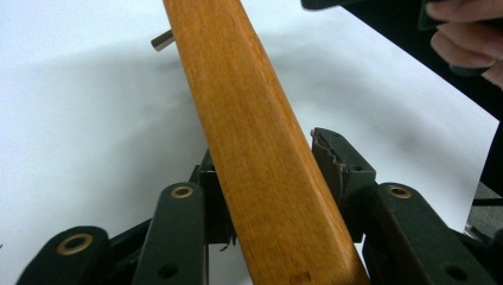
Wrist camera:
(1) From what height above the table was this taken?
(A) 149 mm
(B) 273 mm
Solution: (A)
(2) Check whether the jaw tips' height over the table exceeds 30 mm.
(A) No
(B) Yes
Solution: (B)
